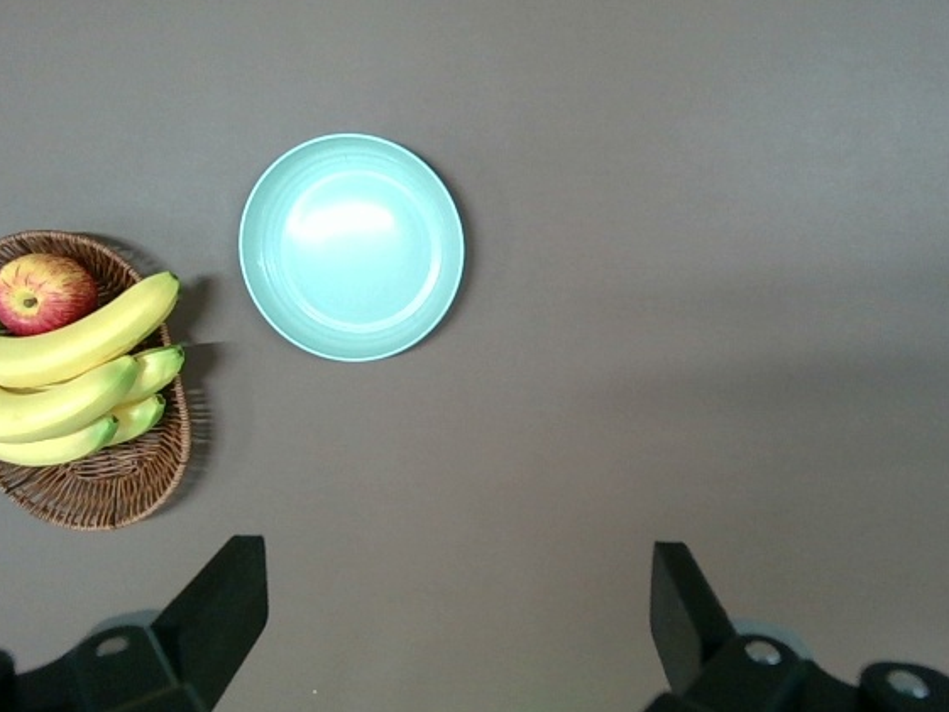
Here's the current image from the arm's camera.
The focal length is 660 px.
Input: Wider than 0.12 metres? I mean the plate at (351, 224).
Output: yes
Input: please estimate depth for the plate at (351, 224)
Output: 0.587 metres
